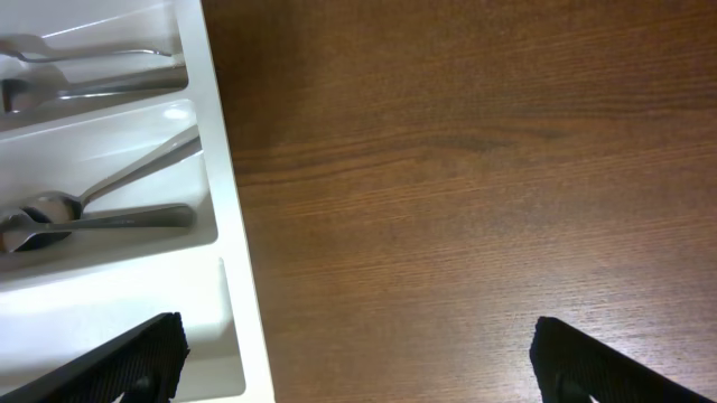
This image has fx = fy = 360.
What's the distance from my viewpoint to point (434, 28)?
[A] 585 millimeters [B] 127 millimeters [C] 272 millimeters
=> [C] 272 millimeters
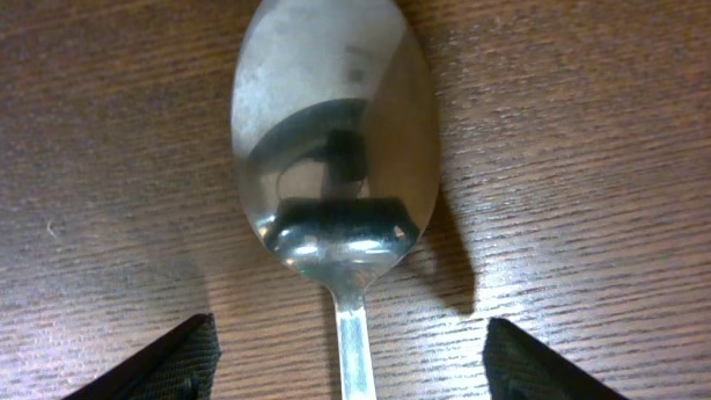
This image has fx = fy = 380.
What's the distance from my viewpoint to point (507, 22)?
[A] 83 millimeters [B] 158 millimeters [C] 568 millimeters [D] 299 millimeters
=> [A] 83 millimeters
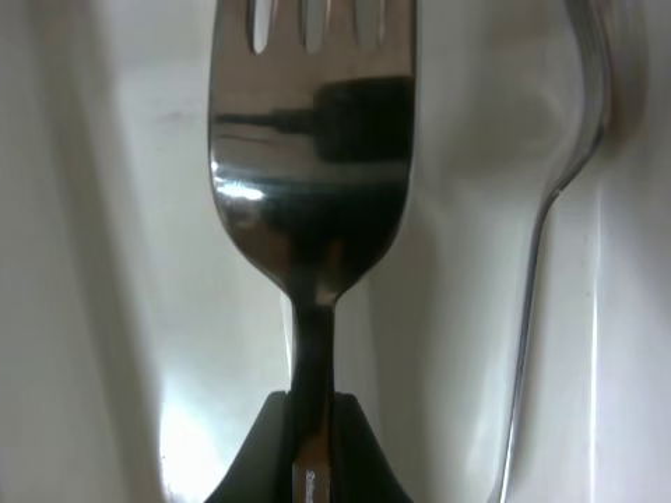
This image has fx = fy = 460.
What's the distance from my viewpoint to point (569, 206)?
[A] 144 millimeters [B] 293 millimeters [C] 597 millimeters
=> [A] 144 millimeters
